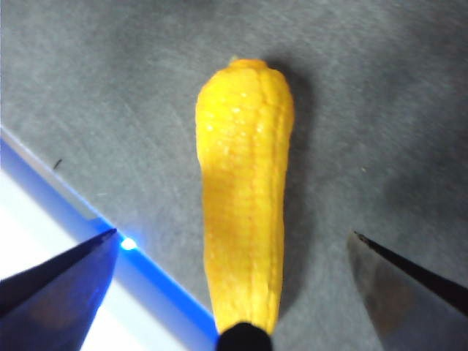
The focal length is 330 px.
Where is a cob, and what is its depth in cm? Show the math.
Position in the image: (244, 191)
Edge pixels: (202, 204), (283, 204)
Size in the image = 283 - 202 = 81 px
Real size ≈ 3.5 cm
Distance from the camera = focal length × real size / size in the image = 330 × 3.5 / 81 = 14.3 cm
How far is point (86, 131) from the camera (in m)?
0.196
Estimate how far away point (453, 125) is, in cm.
15.2
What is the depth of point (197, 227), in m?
0.186
